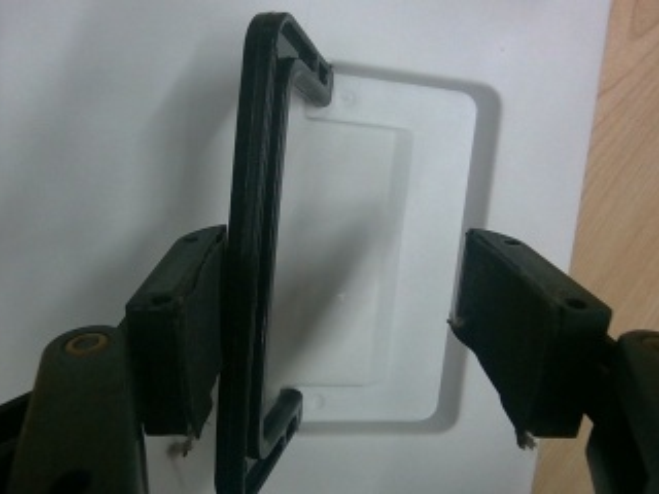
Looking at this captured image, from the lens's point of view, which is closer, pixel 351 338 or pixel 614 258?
pixel 351 338

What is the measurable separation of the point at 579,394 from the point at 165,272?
71mm

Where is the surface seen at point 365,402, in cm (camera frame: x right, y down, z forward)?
(1.2, 5.1, 14.7)

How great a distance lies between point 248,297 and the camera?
0.264 ft

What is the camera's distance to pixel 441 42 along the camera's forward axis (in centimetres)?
13.5

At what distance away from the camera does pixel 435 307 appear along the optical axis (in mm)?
148

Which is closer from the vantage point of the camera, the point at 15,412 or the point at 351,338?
the point at 15,412

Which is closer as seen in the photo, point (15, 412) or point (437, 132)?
point (15, 412)

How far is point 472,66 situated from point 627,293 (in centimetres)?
11.6

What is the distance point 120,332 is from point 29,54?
93 millimetres

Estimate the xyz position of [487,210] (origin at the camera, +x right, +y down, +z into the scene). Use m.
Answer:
(0.050, -0.011, 0.144)

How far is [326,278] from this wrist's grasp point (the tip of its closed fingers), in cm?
2.6

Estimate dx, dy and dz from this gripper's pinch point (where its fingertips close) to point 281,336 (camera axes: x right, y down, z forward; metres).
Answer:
(-0.018, 0.020, 0.024)

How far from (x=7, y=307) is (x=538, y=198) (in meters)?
0.16

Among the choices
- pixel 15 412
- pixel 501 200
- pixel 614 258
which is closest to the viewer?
pixel 15 412

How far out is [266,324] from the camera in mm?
85

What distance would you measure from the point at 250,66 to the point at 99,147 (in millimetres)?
67

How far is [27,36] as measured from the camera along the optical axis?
0.374 ft

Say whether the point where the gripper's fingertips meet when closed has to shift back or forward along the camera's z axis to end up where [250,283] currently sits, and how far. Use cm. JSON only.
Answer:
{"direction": "back", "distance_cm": 3.4}

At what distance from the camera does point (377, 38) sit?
0.429ft

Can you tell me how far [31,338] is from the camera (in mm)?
123

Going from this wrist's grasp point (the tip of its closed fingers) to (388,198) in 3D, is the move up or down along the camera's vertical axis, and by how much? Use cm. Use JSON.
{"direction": "up", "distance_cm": 2.3}

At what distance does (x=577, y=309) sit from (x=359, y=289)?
77mm

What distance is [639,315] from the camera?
0.618ft

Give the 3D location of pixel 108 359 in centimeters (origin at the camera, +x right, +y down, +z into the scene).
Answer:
(-3.2, 1.6, 6.3)

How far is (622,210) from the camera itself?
7.11 inches

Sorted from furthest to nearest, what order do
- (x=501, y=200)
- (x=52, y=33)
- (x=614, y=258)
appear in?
1. (x=614, y=258)
2. (x=501, y=200)
3. (x=52, y=33)
